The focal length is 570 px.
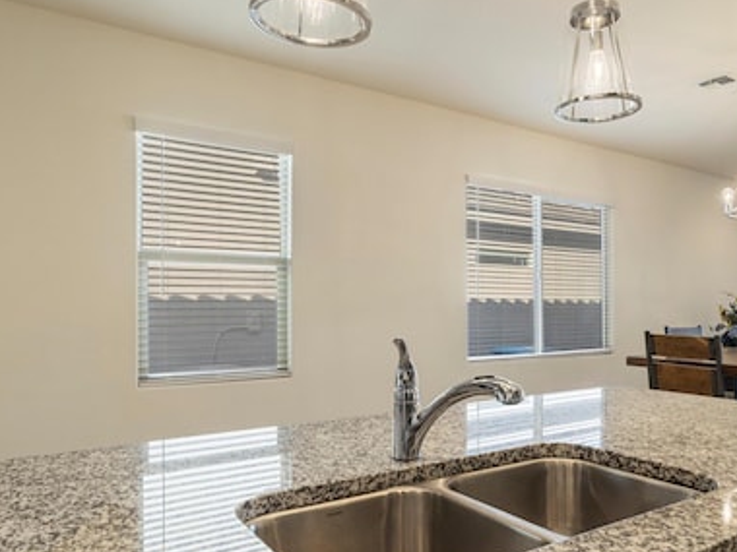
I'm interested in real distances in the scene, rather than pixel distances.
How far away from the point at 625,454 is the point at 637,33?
263 cm

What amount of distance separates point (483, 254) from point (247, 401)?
2.09 meters

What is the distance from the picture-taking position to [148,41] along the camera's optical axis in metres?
3.36

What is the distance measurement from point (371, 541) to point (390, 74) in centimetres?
318

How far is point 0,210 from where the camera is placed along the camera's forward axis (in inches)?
119

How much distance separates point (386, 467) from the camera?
3.67 feet

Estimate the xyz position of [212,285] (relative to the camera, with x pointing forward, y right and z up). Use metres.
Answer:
(3.46, -0.87, -0.07)

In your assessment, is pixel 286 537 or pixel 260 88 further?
pixel 260 88

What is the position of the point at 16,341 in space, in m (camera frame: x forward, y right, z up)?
(3.00, -1.66, -0.33)

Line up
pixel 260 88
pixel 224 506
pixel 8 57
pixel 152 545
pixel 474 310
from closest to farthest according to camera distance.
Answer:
1. pixel 152 545
2. pixel 224 506
3. pixel 8 57
4. pixel 260 88
5. pixel 474 310

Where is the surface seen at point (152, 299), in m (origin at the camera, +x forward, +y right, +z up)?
(3.32, -1.15, -0.14)

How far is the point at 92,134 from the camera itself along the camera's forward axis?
10.5 feet

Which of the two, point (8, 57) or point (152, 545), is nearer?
point (152, 545)

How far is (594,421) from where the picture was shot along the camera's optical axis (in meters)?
1.46

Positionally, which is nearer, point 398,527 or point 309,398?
point 398,527

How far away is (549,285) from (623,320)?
0.97 meters

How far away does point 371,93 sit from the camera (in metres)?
3.97

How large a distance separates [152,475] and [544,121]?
4107mm

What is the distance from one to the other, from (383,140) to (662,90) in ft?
6.29

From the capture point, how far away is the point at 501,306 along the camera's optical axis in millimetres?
4498

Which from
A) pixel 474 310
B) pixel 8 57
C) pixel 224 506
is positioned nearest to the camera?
pixel 224 506

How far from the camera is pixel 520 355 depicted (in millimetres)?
4499

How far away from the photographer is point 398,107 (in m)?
4.07
